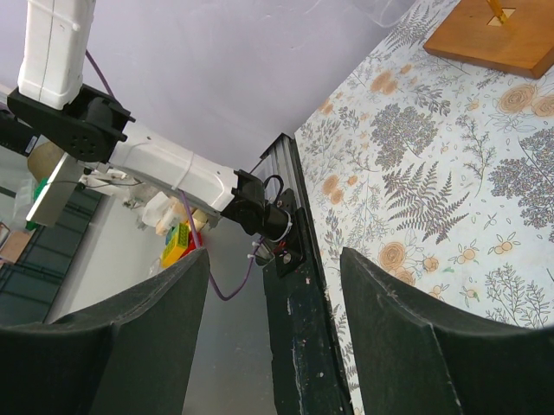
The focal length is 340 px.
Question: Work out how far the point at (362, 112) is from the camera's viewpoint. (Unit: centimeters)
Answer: approx. 63.9 centimeters

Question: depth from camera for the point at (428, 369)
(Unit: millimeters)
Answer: approx. 63 millimeters

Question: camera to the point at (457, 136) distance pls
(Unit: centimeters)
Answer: approx. 44.2 centimeters

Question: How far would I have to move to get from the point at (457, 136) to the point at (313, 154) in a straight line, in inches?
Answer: approx. 12.5 inches

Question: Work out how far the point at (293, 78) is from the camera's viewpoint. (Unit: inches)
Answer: approx. 30.7 inches

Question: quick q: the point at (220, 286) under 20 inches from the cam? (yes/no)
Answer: no

